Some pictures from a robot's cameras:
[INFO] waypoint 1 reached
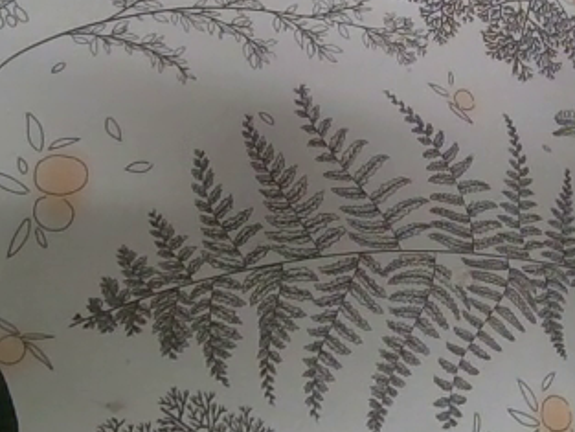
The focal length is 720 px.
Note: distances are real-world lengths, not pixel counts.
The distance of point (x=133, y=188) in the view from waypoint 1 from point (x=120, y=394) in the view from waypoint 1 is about 5.1 centimetres.
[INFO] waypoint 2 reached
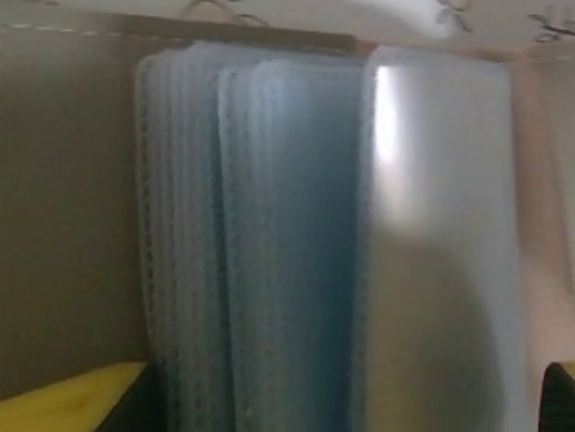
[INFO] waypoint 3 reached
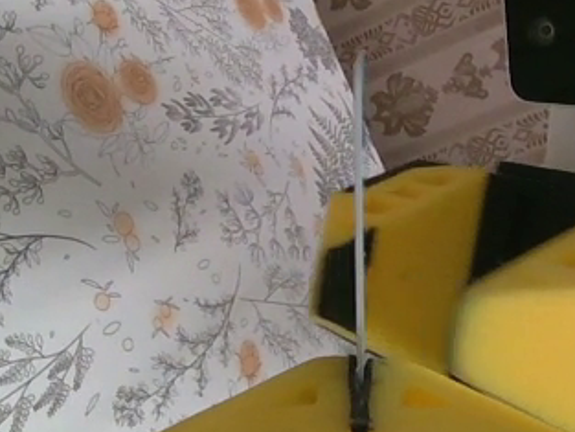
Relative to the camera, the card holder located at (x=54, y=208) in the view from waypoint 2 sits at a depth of 10.0 centimetres.
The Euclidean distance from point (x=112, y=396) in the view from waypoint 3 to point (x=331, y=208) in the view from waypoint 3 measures 18.2 centimetres.
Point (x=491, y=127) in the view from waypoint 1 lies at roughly 22.9 centimetres from the camera.
